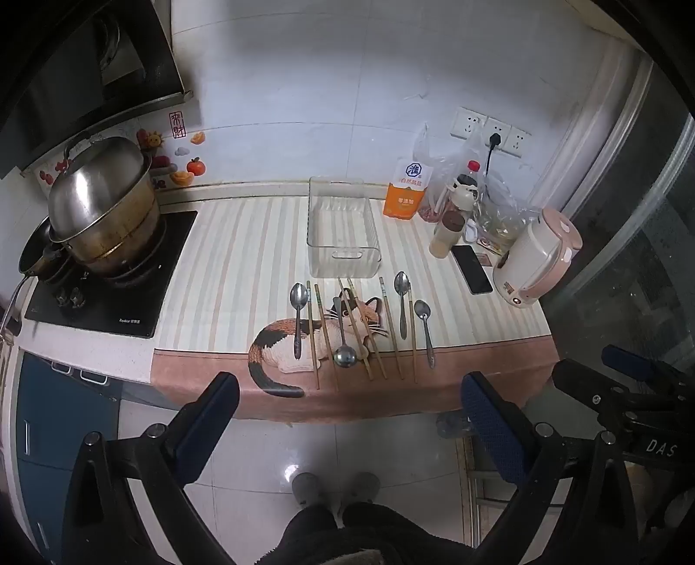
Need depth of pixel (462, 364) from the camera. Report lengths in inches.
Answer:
Around 20.4 in
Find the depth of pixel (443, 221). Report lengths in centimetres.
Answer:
Around 60.2 cm
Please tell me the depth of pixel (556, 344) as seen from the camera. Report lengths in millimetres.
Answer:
Around 671 mm
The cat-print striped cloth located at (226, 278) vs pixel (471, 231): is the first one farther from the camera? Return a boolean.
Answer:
False
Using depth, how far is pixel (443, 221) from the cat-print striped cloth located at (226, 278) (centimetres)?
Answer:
Around 52.7 cm
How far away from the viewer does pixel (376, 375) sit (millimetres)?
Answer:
Around 490 mm
